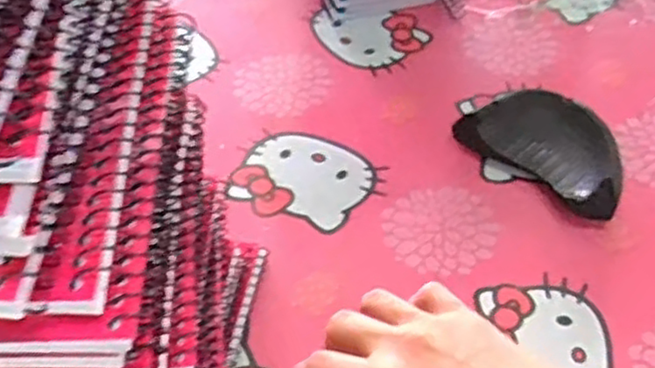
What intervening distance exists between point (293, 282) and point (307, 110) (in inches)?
5.23

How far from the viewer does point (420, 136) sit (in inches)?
18.29

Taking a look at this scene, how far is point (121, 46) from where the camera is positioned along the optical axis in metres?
0.224

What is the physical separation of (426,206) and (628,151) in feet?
0.455

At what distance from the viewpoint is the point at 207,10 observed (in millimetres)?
548

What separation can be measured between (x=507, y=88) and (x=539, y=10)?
95mm

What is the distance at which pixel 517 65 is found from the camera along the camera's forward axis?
0.506m

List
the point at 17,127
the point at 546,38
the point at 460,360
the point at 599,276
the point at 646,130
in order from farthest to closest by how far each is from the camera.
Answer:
the point at 546,38, the point at 646,130, the point at 599,276, the point at 460,360, the point at 17,127

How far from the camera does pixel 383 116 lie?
0.474 metres

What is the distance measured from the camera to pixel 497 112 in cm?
43.9

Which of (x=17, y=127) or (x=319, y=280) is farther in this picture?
(x=319, y=280)

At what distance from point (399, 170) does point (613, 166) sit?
127mm

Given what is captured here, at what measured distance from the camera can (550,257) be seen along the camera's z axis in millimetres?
404

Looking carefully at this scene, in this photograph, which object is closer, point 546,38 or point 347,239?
point 347,239

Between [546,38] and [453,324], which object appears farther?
[546,38]

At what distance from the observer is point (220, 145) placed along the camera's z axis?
0.463 meters

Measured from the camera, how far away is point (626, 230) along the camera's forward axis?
41.6 centimetres

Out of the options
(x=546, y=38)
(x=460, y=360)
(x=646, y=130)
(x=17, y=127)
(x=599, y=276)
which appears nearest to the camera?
(x=17, y=127)

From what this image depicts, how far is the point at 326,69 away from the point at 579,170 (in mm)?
188

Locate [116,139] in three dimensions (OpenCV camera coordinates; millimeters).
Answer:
(-62, -13, 204)

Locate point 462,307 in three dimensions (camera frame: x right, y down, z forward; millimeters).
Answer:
(64, 59, 331)

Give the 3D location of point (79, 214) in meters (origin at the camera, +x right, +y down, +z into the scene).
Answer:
(-0.067, 0.008, 0.189)

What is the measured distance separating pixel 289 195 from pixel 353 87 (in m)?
0.102
